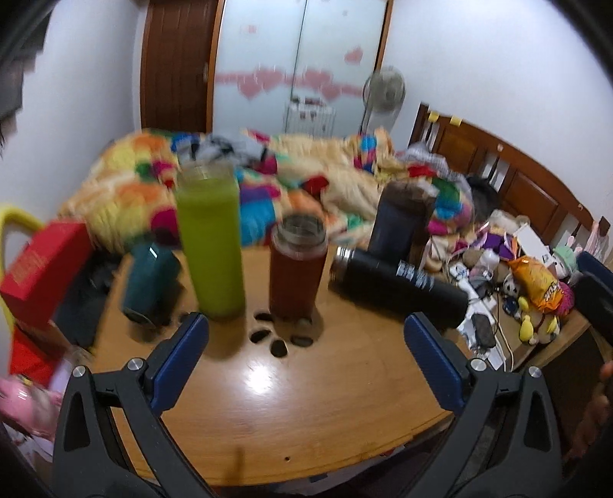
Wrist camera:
the teal cup at (149, 279) → the wooden table at (345, 417) length: 10.3 in
the green bottle at (212, 245) → the black flask at (398, 285) length: 9.1 in
the brown cup at (298, 266) → pixel (413, 173) length: 29.1 in
pixel (341, 130) → pixel (154, 213) length: 82.2 in
pixel (418, 345) → pixel (407, 416) length: 7.2 in
pixel (150, 94) → pixel (375, 375) length: 116.8 in
distance camera to the black flask at (398, 285): 11.4 in
